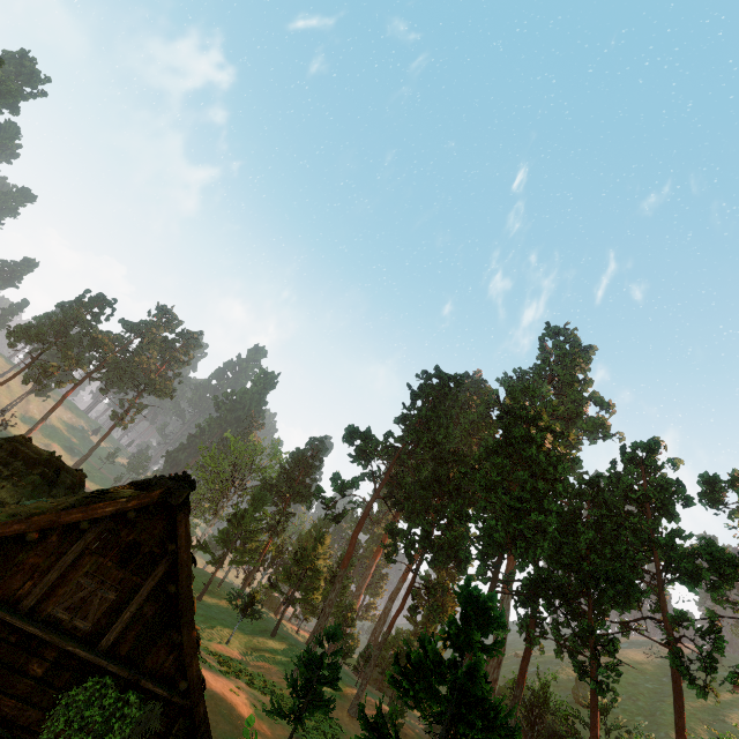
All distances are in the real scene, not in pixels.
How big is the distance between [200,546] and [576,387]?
57953 millimetres

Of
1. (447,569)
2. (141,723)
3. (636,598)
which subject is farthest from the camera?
(447,569)

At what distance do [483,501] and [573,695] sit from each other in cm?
3969

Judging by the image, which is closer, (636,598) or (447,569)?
(636,598)

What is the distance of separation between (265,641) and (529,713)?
25.5 meters

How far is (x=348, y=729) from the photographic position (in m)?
27.3

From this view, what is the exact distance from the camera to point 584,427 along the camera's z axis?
2035 inches

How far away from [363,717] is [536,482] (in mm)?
26461

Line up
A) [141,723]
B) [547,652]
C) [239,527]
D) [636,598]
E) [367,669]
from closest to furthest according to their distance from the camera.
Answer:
[141,723], [636,598], [367,669], [239,527], [547,652]

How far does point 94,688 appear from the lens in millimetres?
8844

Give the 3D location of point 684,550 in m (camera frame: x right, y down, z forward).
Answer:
(26.08, 14.98, 30.62)

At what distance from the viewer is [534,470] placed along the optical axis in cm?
3259

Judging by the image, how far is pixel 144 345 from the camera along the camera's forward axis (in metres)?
70.2

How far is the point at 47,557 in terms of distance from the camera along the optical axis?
9242 mm

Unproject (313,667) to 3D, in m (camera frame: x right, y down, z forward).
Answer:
(-3.08, 16.43, 20.34)

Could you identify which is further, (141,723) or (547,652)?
(547,652)

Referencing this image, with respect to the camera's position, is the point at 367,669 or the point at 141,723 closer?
the point at 141,723

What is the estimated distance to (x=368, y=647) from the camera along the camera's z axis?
37.4 metres

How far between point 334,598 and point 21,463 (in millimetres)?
27038

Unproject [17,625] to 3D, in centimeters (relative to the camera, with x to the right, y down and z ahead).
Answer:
(-795, 578, 835)

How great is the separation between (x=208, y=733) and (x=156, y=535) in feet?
17.2

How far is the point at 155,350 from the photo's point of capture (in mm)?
72062

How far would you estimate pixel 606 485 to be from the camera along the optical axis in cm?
3372
